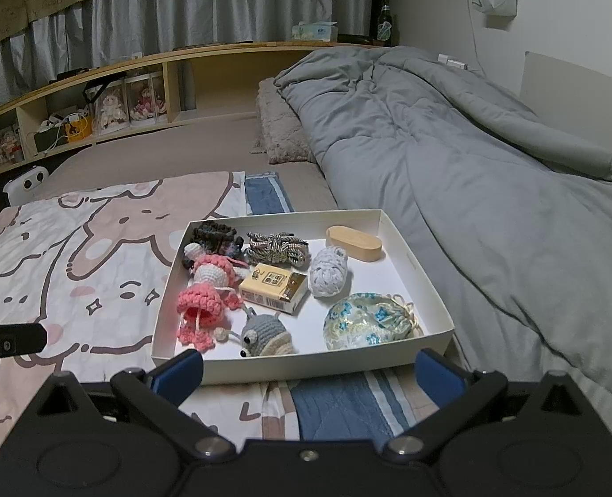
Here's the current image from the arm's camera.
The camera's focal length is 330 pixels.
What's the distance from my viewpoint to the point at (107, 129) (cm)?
Close to 114 centimeters.
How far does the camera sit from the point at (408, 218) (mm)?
It's roughly 494 millimeters from the lens.
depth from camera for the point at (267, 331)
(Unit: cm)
It's roughly 32 centimeters from the lens.
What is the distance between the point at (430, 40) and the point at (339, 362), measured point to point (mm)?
Somewhere around 1342 millimeters.
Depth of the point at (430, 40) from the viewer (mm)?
It's 1096 millimeters away.
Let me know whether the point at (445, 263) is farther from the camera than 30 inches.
no
